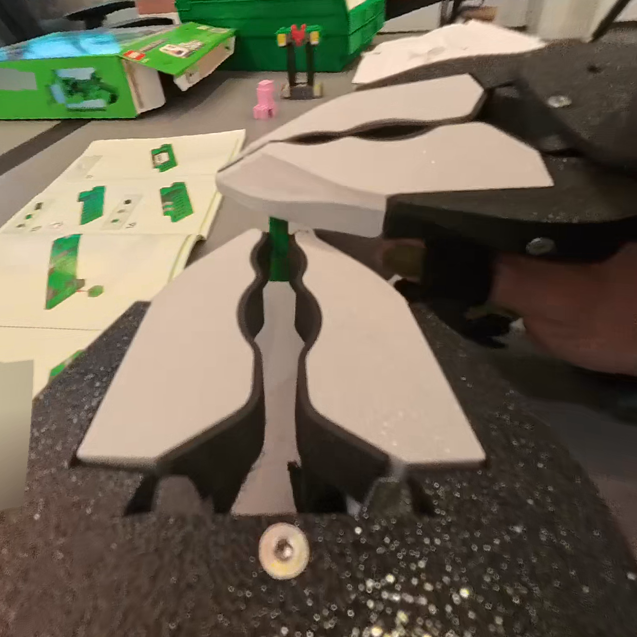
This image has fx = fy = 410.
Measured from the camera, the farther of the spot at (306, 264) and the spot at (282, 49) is the spot at (282, 49).
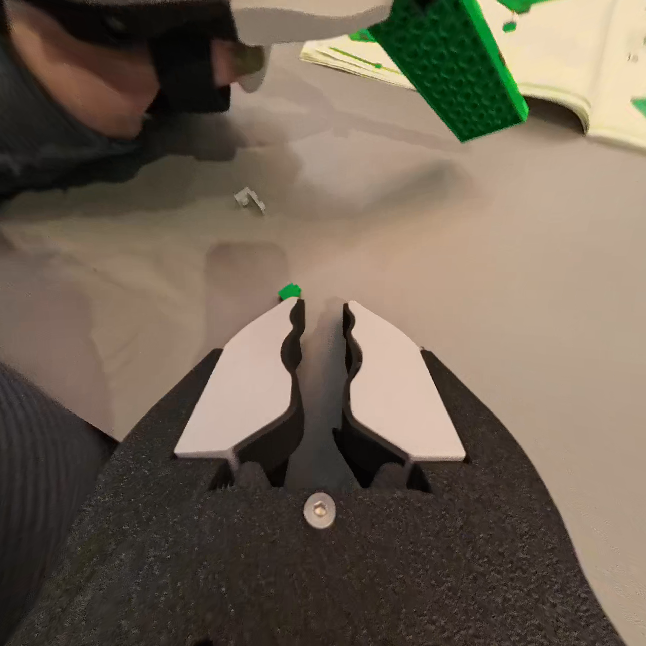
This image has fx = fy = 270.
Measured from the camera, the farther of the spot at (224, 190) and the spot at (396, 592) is the spot at (224, 190).
